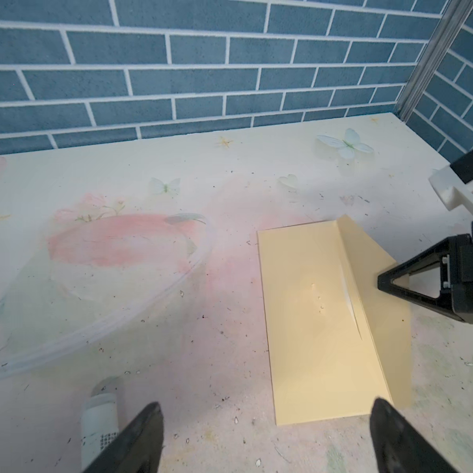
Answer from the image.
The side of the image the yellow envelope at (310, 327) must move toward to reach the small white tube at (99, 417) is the left.
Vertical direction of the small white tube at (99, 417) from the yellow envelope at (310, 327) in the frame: down
